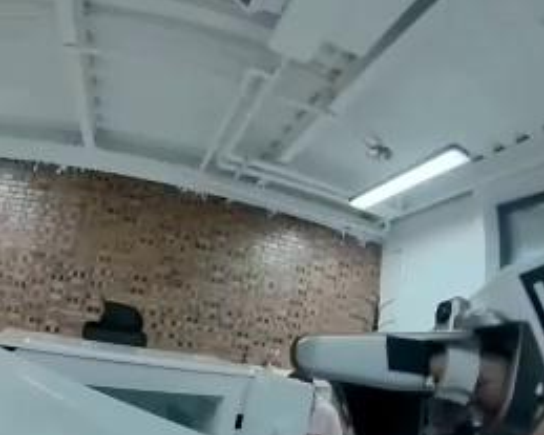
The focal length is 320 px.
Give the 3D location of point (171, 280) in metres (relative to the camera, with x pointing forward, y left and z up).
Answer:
(2.883, 0.949, -0.570)

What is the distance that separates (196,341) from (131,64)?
8.085 feet

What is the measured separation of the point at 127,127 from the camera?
10.039 ft

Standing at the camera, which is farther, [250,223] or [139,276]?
[250,223]

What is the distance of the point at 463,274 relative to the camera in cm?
300.5

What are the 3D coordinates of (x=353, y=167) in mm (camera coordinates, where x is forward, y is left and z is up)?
(3428, -829, 524)

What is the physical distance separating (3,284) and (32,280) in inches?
11.35

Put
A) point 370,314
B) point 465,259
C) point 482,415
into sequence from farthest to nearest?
1. point 370,314
2. point 465,259
3. point 482,415

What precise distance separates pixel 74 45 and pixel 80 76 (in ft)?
1.07

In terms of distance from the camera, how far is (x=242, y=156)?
10.046ft

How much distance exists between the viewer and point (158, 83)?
2.57m

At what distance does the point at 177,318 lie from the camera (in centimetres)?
278.4

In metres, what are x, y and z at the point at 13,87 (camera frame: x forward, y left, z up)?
(2.337, 2.147, 1.347)

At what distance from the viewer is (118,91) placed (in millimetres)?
2630

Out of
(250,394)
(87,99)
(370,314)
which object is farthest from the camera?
(370,314)

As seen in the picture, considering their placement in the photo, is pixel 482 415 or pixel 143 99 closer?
pixel 482 415

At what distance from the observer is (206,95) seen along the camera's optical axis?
2708mm

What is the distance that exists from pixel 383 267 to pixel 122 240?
3007 millimetres

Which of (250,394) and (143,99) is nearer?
(250,394)

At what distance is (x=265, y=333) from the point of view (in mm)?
3126

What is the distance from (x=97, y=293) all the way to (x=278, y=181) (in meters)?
2.06

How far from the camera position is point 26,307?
2.21 metres

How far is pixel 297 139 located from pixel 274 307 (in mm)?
1643
